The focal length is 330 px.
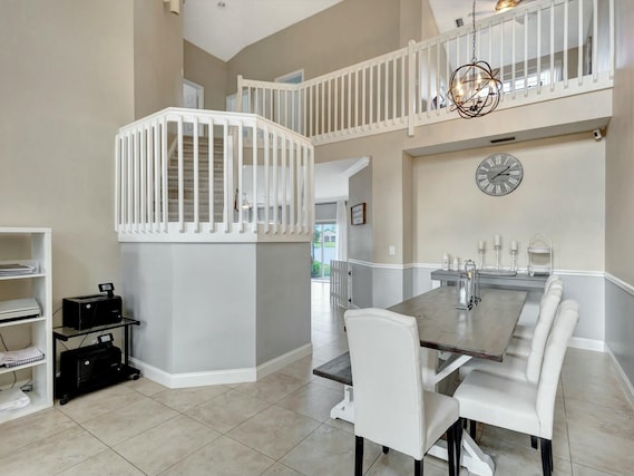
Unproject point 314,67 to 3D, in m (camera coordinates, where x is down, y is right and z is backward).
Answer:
(-3.32, -0.03, -6.53)

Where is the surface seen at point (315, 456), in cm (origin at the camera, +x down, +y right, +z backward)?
(129, 0, -198)

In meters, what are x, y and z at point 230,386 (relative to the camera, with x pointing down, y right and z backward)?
(1.29, -0.75, -2.94)

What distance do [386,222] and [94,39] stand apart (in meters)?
3.87

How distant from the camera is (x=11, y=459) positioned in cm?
204

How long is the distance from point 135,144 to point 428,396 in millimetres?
3223

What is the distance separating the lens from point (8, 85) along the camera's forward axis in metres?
2.87

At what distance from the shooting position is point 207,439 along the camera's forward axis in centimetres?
218

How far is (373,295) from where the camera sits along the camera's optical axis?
4.89m

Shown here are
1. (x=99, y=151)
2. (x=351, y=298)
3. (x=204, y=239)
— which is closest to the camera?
(x=204, y=239)

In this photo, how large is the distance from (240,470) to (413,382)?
1180mm

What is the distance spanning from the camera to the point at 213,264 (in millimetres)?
2944

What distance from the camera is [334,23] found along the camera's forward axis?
620 cm

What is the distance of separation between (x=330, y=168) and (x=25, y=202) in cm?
402

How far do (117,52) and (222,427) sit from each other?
12.4ft

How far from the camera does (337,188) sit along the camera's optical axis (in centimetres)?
803

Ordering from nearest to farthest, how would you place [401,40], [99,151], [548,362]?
[548,362] → [99,151] → [401,40]

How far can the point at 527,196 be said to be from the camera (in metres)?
4.10

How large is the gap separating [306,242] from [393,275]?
63.8 inches

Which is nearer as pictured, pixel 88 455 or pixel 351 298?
pixel 88 455

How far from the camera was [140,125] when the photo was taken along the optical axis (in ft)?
10.4

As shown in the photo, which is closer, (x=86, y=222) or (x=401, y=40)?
(x=86, y=222)

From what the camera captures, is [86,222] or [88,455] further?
[86,222]
